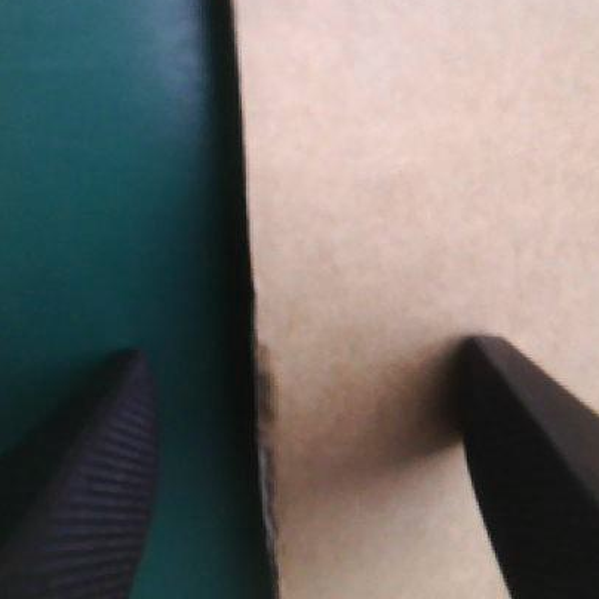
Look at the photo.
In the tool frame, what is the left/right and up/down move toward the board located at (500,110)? Right: 2.8cm / up: 4.7cm.
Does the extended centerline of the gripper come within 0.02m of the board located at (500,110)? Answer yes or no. No.
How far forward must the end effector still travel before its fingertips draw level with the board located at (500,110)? 0.7cm.
